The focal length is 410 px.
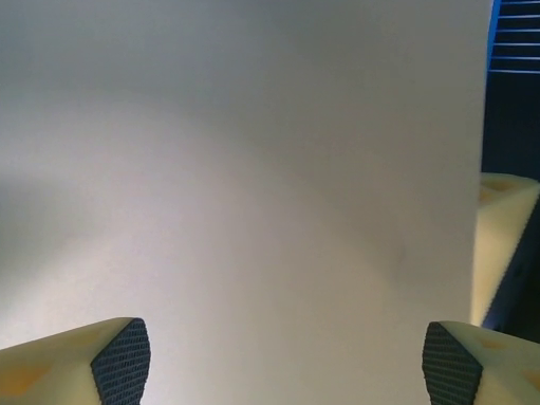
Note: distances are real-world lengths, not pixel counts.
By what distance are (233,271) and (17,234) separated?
0.07 meters

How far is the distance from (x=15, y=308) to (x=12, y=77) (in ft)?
0.18

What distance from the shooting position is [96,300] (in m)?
0.12

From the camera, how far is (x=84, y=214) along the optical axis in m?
0.11

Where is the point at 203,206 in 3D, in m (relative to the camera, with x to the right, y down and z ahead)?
(-0.022, 0.001, 0.140)

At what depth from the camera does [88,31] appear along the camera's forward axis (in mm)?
104

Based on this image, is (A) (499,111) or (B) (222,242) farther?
(A) (499,111)

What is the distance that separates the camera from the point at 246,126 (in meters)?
0.15

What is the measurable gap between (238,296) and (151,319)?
0.03m

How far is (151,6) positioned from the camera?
11.7cm

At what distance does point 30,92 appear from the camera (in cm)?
9.6

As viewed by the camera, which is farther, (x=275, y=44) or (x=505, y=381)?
(x=275, y=44)

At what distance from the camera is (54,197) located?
0.343ft

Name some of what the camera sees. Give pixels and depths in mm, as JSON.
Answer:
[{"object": "sheet", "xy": [238, 146], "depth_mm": 145}]

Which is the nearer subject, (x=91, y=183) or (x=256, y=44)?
(x=91, y=183)

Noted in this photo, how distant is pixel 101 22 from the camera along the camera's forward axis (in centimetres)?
10.6

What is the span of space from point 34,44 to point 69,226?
0.148 ft

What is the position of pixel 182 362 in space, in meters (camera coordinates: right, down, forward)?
(-0.030, 0.054, 0.142)
